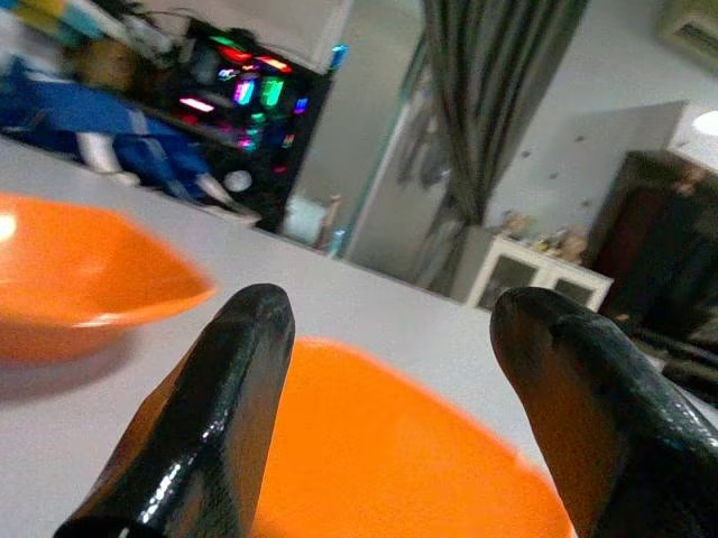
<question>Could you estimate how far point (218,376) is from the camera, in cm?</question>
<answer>6.4 cm.</answer>
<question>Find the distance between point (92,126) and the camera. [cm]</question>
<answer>81.5 cm.</answer>
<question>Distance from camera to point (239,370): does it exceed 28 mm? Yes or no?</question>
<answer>Yes.</answer>
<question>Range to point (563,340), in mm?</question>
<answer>75 mm.</answer>
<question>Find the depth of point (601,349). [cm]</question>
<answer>7.0 cm.</answer>
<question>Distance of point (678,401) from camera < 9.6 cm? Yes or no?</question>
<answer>Yes.</answer>
